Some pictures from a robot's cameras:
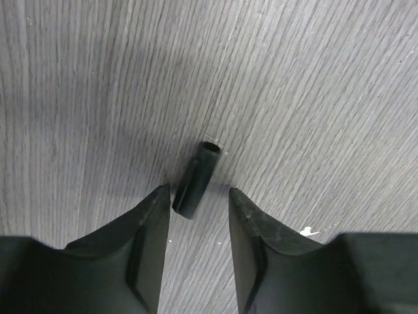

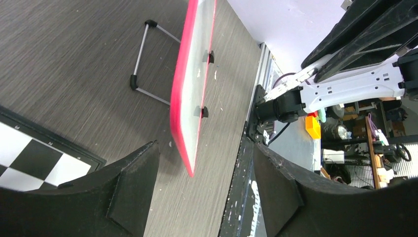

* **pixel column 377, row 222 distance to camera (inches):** 1.7
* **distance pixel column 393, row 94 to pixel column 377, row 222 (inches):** 20.5
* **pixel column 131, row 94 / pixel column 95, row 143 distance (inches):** 3.9
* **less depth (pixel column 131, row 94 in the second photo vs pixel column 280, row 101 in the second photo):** pixel column 131, row 94 in the second photo
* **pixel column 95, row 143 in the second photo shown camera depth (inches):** 12.0
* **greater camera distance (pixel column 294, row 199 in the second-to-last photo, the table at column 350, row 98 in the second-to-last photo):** pixel column 294, row 199 in the second-to-last photo
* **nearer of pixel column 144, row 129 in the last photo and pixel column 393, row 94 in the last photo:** pixel column 144, row 129 in the last photo
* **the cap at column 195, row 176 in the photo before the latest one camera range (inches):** 5.6
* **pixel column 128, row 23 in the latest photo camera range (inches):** 15.1
